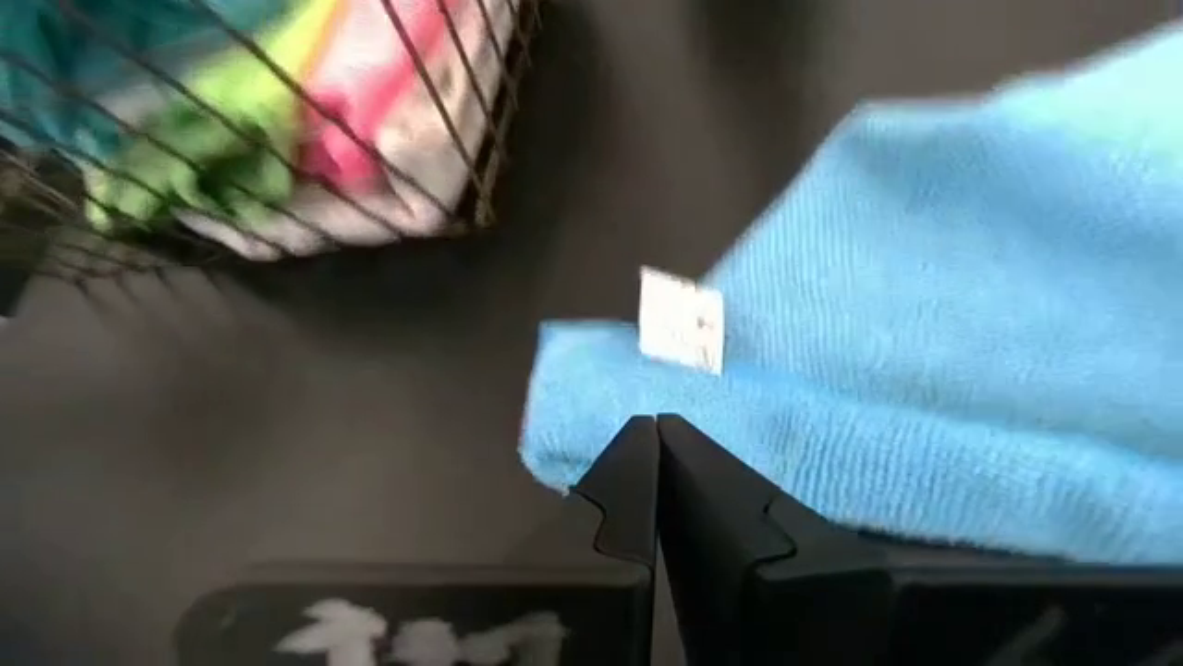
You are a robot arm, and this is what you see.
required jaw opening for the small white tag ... 0.02 metres
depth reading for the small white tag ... 0.15 metres
